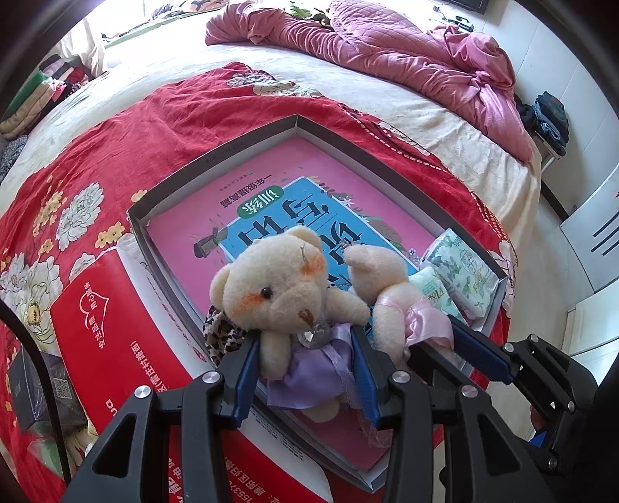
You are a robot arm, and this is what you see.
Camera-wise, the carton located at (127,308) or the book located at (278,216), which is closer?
The carton.
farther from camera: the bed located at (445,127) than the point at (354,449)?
Yep.
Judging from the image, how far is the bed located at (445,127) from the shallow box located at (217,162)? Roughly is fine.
43 cm.
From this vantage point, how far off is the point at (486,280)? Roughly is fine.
18 cm.
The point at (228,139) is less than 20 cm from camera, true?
Nope.
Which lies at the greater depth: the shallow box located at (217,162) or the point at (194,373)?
The shallow box located at (217,162).
